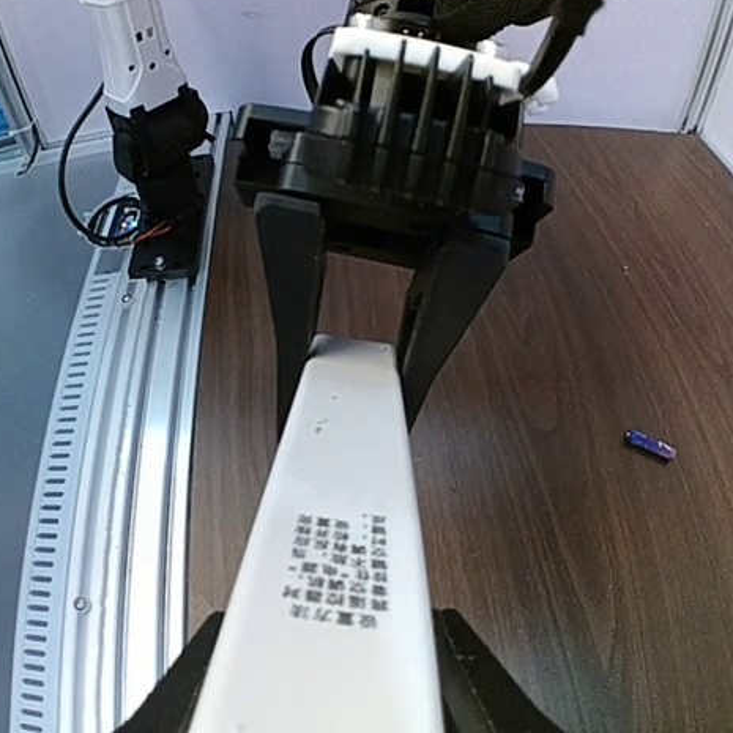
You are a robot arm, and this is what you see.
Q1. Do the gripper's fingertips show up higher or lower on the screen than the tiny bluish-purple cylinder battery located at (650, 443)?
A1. The gripper's fingertips are lower in the 2D image.

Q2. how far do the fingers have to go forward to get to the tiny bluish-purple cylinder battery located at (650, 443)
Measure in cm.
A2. 23.5 centimeters.

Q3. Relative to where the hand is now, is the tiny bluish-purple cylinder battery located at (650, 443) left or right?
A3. That's right.

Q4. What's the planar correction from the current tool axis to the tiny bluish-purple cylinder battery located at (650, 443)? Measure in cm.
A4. You'd move 24.8 centimeters right and 12.0 centimeters down.

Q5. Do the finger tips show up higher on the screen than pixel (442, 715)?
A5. Yes.

